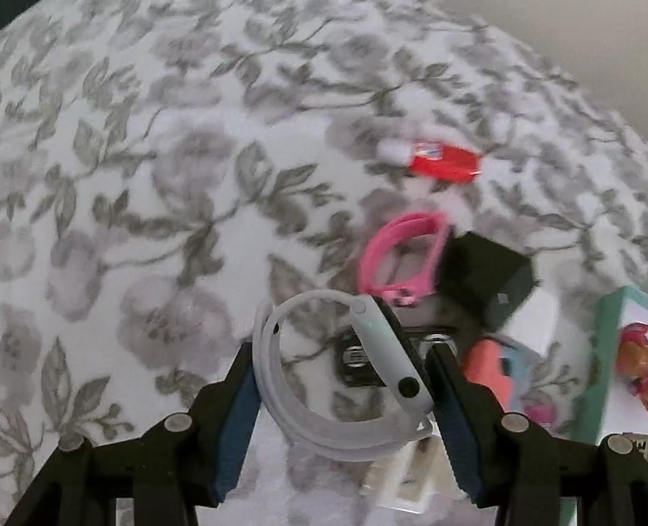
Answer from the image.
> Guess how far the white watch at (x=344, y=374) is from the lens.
19.2 cm.
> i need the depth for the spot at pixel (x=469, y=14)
36.7 cm.
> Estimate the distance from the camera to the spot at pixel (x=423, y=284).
19.1 cm.
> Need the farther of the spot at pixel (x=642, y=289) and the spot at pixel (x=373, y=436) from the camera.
The spot at pixel (x=642, y=289).
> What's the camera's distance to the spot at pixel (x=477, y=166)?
24.6 cm.
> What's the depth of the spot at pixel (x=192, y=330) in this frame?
20.4 cm.
